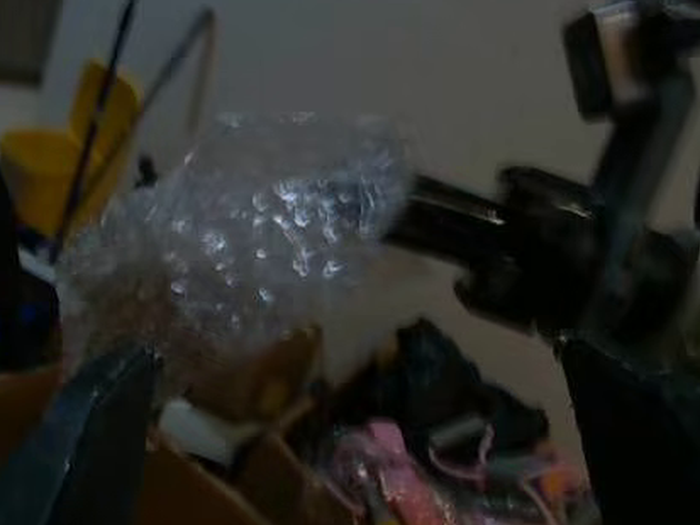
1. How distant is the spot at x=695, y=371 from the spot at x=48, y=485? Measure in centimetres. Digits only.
22.7
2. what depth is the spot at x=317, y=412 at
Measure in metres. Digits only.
0.902
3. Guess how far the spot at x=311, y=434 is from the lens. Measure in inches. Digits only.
34.3
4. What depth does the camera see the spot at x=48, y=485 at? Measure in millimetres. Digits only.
69
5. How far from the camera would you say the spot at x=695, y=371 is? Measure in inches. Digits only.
9.5
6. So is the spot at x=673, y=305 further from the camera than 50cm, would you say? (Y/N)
N
